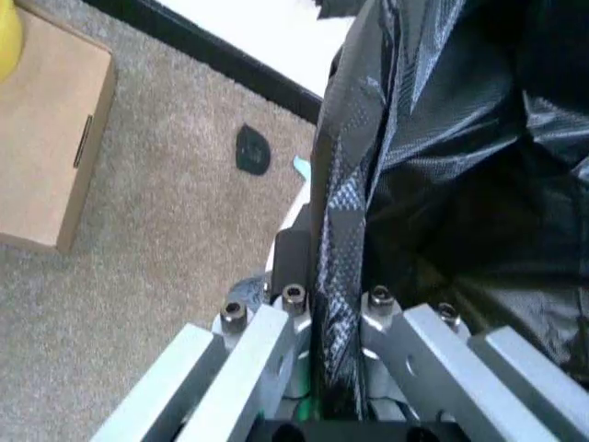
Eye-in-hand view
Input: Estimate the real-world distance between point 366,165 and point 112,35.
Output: 45.7 cm
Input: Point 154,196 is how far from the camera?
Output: 40.6 cm
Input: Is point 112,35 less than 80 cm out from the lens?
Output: Yes
